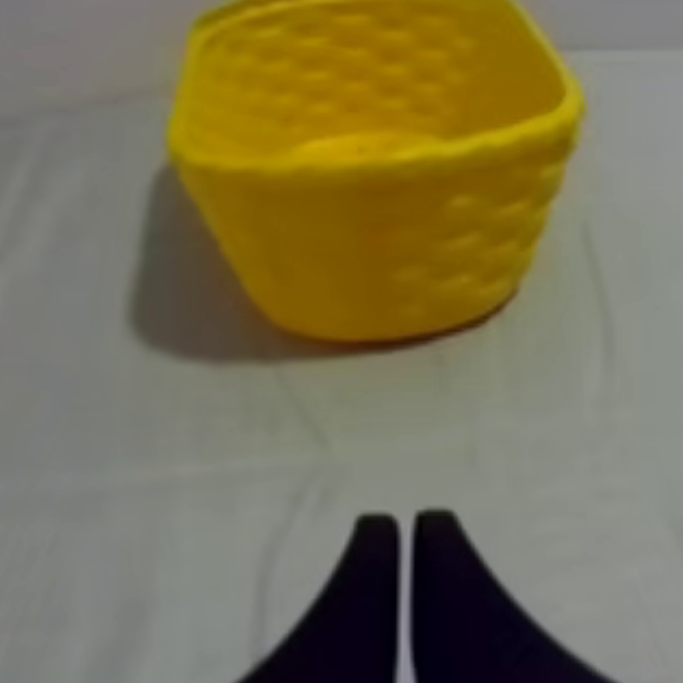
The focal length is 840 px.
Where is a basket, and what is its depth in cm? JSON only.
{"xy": [374, 120], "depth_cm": 54.7}
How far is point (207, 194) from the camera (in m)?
0.361
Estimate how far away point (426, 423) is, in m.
0.385
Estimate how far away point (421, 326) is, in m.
0.413
